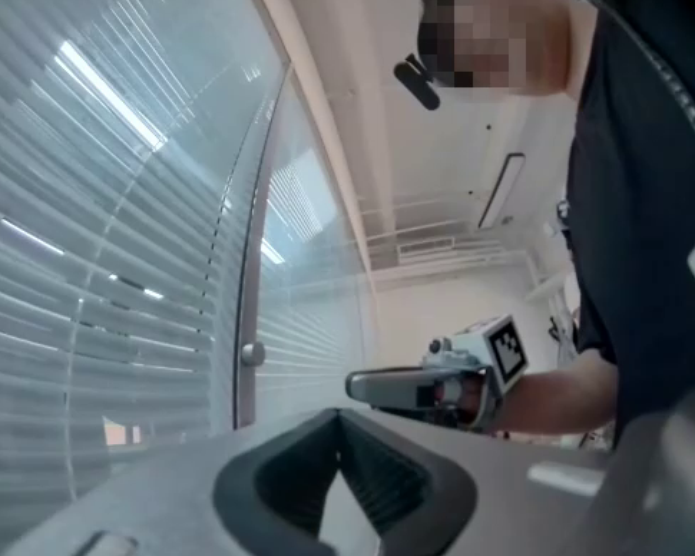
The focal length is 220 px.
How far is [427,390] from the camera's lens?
17.3 centimetres

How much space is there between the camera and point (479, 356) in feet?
0.628

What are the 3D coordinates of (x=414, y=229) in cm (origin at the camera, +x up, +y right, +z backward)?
(81.0, 112.5, -358.4)

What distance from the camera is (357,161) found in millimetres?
2588

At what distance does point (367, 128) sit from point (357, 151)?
1.211 ft

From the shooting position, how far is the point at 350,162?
260.6 centimetres

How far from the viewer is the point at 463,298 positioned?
3.415m

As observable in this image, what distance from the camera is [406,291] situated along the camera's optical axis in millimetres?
3711

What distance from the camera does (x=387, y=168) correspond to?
8.489ft

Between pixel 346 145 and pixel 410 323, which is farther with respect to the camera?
pixel 410 323

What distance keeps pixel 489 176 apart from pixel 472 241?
1100mm

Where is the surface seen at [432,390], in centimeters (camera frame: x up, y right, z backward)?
(-9.9, 7.8, -17.4)

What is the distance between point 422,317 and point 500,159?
8.274 ft

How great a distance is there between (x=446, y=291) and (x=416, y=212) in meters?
1.386

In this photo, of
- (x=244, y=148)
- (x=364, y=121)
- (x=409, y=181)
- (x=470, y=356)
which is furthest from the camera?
(x=409, y=181)

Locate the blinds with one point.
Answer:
(33, 271)

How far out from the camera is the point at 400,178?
9.047 ft

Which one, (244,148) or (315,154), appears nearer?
(244,148)
